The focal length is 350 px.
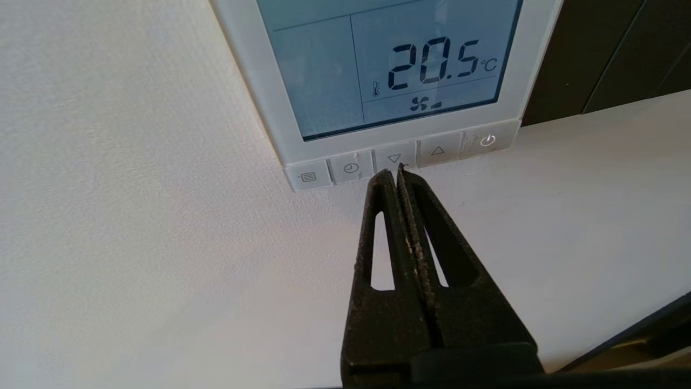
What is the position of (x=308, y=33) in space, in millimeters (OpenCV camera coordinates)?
(-10, -41, 88)

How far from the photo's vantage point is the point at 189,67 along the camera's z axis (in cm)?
11.6

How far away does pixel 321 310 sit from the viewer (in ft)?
0.932

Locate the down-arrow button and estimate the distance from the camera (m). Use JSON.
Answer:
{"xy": [394, 158], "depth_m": 0.118}

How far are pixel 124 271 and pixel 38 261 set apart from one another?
40mm

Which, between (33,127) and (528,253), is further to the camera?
(528,253)

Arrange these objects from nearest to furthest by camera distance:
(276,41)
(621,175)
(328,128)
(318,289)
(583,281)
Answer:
(276,41), (328,128), (621,175), (318,289), (583,281)

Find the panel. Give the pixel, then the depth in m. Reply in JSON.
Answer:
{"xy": [269, 81], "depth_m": 0.095}

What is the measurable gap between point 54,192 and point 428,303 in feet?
0.534

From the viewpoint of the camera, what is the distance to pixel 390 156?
118 millimetres

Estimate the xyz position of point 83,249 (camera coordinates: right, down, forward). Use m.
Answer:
(-0.140, 0.028, 0.183)

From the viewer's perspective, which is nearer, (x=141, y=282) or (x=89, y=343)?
(x=141, y=282)

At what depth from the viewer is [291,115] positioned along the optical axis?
104 mm

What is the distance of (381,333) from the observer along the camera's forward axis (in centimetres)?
7.4

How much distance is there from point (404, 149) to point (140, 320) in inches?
9.50

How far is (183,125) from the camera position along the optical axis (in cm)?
13.2

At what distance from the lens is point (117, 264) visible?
0.198 metres

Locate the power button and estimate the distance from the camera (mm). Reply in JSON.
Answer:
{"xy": [488, 140], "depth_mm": 120}

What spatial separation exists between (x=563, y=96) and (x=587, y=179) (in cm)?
9.7

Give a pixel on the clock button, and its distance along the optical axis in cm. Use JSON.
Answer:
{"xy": [350, 167], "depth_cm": 11.9}

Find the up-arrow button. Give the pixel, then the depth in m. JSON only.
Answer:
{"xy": [438, 151], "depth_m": 0.119}

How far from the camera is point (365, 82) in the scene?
0.327 ft
